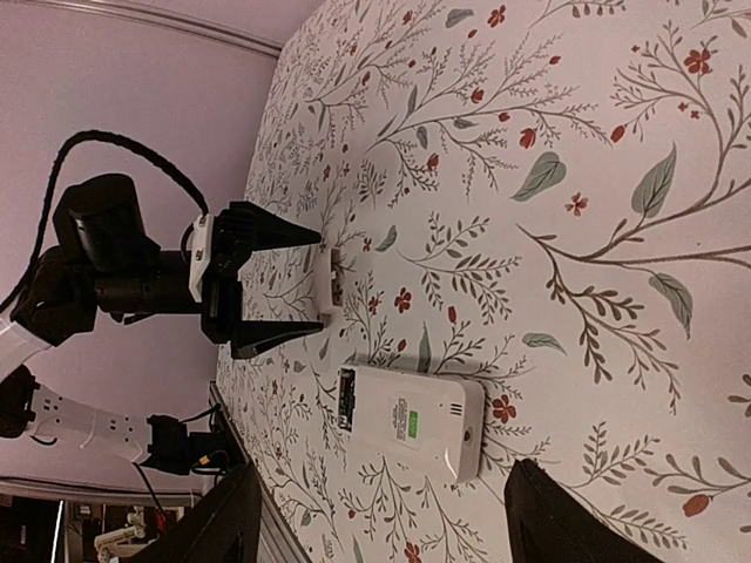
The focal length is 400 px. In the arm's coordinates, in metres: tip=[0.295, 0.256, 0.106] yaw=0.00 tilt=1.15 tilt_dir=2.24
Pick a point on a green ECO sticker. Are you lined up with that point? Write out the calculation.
Green ECO sticker: pixel (413, 415)
Going straight down, the gripper lands at: (570, 448)
Gap right in the image ≈ -0.084 m
Gap up in the image ≈ 0.022 m
Image right, in the arm's axes = (cos(yaw), sin(yaw)) = (cos(0.00), sin(0.00)) = (1.000, 0.000)
Image up, in the arm's axes = (-sin(yaw), cos(yaw)) = (0.000, 1.000)
Move = gap right × image right + gap up × image up = -0.084 × (1.000, 0.000) + 0.022 × (0.000, 1.000) = (-0.084, 0.022) m
Target = tip + move = (0.295, 0.256) + (-0.084, 0.022) = (0.211, 0.278) m
Distance to move = √((-0.084)² + 0.022²) = 0.087 m
Lined up (within 0.02 m)? 0.087 ≥ 0.02, so no
